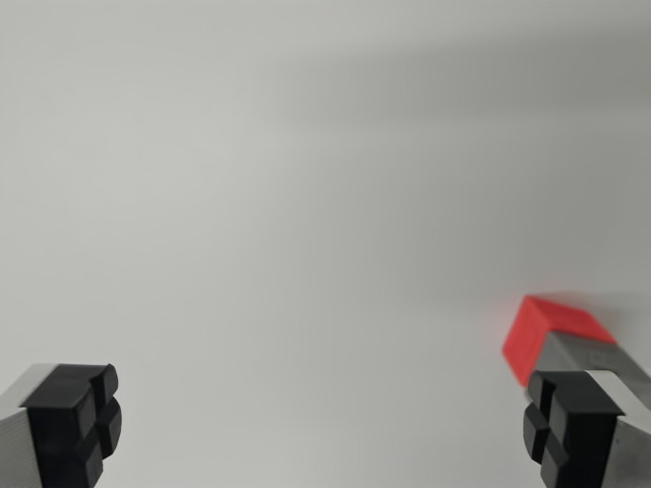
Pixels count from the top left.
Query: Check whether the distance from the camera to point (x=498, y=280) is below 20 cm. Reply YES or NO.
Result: NO
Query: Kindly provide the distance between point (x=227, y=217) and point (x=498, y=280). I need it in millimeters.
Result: 224 mm
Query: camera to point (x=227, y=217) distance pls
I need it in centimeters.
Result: 40.9 cm
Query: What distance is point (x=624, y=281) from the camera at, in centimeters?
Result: 41.3 cm
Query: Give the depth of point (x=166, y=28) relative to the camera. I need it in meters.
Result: 0.372 m
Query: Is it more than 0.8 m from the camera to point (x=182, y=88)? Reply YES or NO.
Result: NO
